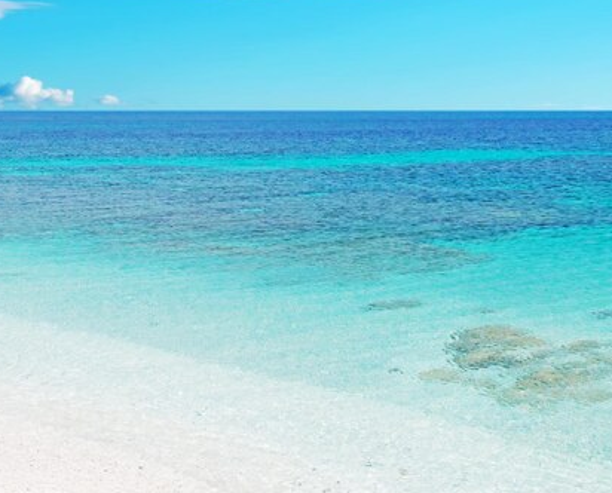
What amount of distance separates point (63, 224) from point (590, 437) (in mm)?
25053

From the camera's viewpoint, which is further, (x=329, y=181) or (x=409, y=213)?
(x=329, y=181)

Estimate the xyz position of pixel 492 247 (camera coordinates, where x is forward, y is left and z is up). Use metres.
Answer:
(28.75, -6.21, -0.02)

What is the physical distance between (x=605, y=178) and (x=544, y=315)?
38873 mm

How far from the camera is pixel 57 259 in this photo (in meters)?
26.9

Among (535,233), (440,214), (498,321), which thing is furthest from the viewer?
(440,214)

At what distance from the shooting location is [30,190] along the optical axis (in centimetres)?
4648

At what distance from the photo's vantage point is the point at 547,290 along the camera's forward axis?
22507 mm

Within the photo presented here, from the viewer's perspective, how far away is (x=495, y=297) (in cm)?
2180

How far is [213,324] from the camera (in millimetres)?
19413

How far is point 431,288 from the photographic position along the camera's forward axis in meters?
22.6

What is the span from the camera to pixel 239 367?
16.4 m

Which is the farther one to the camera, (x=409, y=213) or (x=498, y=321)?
(x=409, y=213)

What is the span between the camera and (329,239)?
99.4 ft

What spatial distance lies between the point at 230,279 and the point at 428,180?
110 ft

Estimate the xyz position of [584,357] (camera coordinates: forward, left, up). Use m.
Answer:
(16.92, -5.45, -2.16)

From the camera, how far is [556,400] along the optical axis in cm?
1450

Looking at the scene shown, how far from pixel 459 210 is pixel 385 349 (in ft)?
72.6

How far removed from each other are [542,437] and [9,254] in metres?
19.6

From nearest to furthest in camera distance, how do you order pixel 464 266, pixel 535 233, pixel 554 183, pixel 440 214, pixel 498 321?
pixel 498 321
pixel 464 266
pixel 535 233
pixel 440 214
pixel 554 183

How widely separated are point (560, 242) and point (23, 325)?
18.2 meters

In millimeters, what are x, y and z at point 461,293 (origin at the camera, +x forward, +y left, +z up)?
(22189, -3978, -1197)

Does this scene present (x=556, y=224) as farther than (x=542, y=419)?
Yes
